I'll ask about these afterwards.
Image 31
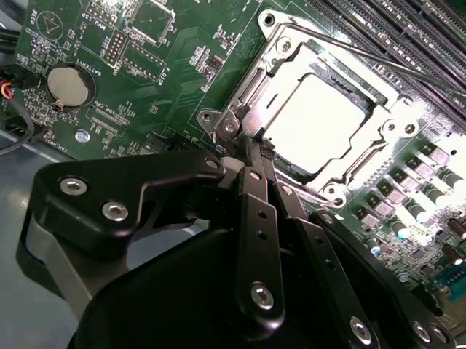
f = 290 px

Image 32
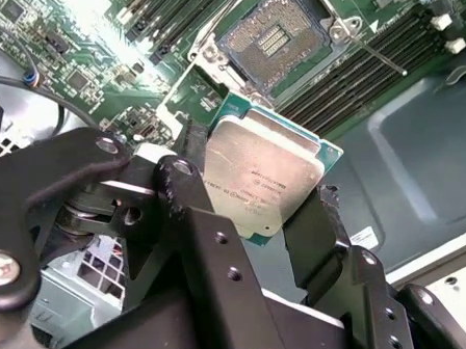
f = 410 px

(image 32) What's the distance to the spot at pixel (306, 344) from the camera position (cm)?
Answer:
The depth is 8.1 centimeters.
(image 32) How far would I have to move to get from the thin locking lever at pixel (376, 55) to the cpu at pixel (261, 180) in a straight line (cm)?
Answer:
I'd say 18.4 centimeters.
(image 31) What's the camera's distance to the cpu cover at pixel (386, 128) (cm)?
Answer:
Maybe 14.8 centimeters.
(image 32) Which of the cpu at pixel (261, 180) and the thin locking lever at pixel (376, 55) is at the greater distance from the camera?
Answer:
The thin locking lever is farther.
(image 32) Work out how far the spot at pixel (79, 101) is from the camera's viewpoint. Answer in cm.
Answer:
30.6 centimeters from the camera.
